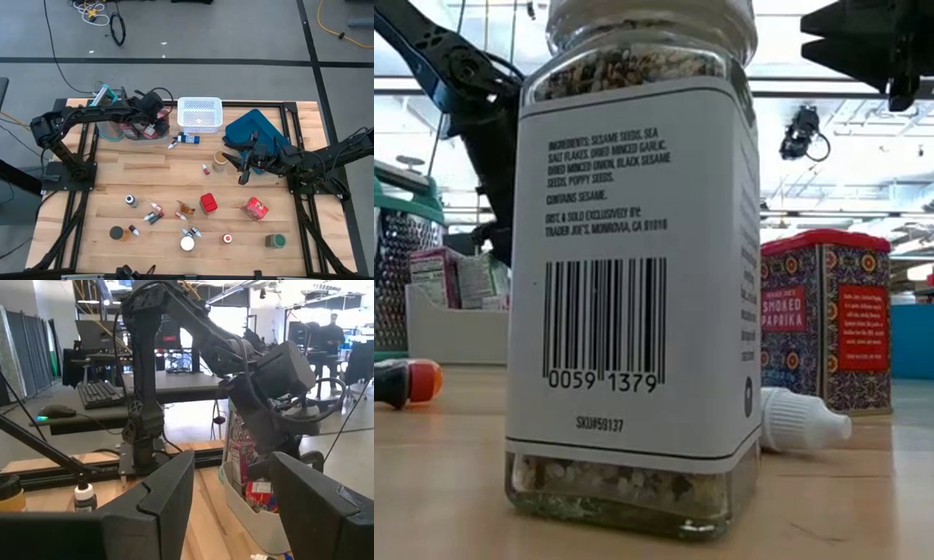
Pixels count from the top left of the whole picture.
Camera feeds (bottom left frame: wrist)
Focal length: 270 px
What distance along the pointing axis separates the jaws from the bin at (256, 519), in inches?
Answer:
10.2 in
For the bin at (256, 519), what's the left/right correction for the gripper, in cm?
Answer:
6.2 cm to the right
